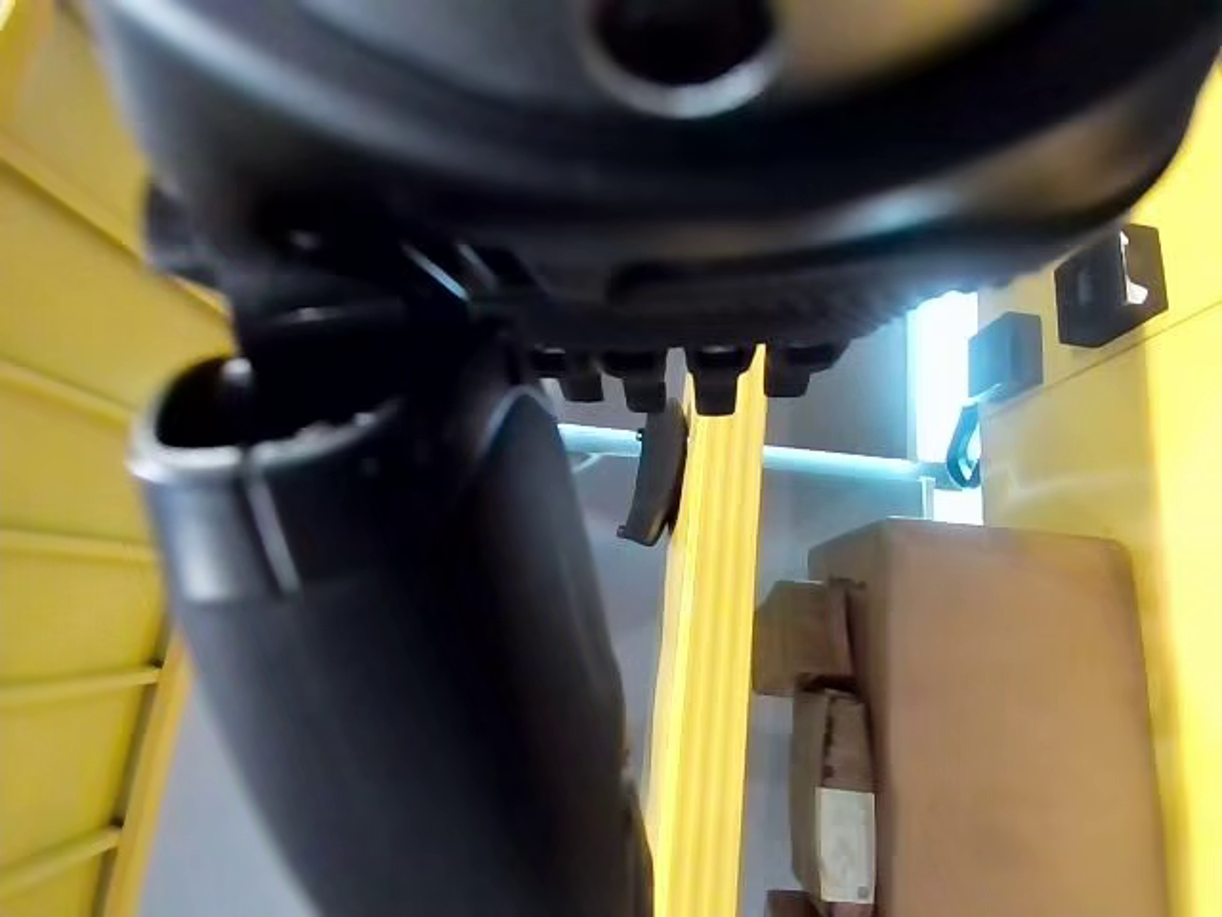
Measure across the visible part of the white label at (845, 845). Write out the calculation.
Real size: about 5.2 cm
Edges: (818, 845), (873, 845)
Apparent size = 873 - 818 = 55 px
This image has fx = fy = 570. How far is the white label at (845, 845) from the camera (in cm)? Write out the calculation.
Distance = focal length * real size / apparent size = 570 * 5.2 / 55 = 53.9 cm
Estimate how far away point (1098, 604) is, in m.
0.60
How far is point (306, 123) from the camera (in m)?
0.04
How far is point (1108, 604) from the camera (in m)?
0.60
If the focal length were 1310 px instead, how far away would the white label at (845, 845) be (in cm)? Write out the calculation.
Distance = focal length * real size / apparent size = 1310 * 5.2 / 55 = 123.9 cm
